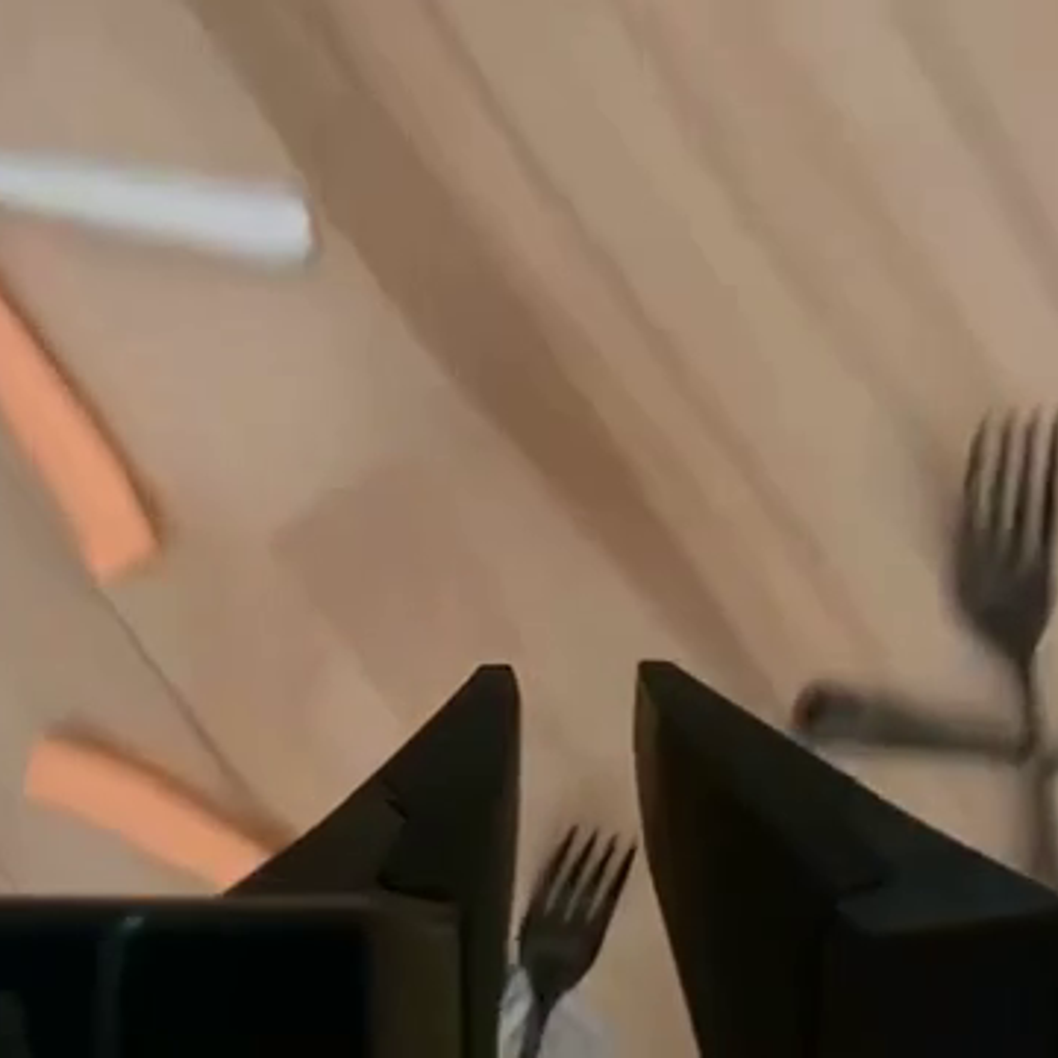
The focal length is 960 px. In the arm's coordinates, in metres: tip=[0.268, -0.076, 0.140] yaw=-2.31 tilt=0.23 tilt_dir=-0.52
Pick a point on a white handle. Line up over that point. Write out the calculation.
White handle: at (230, 218)
Where the gripper would land: (564, 528)
Error right in the picture ≈ -0.086 m
Error up in the picture ≈ 0.081 m
Picture right, in the arm's axes = (cos(yaw), sin(yaw)) = (cos(-2.31), sin(-2.31)) = (-0.674, -0.739)
Picture up, in the arm's axes = (-sin(yaw), cos(yaw)) = (0.739, -0.674)
Move = error right × picture right + error up × picture up = -0.086 × (-0.674, -0.739) + 0.081 × (0.739, -0.674) = (0.118, 0.009) m
Target = tip + move = (0.268, -0.076) + (0.118, 0.009) = (0.386, -0.067) m
Length of the move = √(0.118² + 0.009²) = 0.118 m
Lined up to begin with (within 0.02 m)? 0.118 ≥ 0.02, so no
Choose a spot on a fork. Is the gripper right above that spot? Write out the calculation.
Fork: at (583, 877)
Where the gripper would land: (564, 528)
Error right in the picture ≈ 0.007 m
Error up in the picture ≈ -0.101 m
Picture right, in the arm's axes = (cos(yaw), sin(yaw)) = (cos(-2.31), sin(-2.31)) = (-0.674, -0.739)
Picture up, in the arm's axes = (-sin(yaw), cos(yaw)) = (0.739, -0.674)
Move = error right × picture right + error up × picture up = 0.007 × (-0.674, -0.739) + (-0.101) × (0.739, -0.674) = (-0.079, 0.063) m
Target = tip + move = (0.268, -0.076) + (-0.079, 0.063) = (0.189, -0.013) m
Length of the move = √((-0.079)² + 0.063²) = 0.101 m
Lined up (within 0.02 m)? 0.101 ≥ 0.02, so no
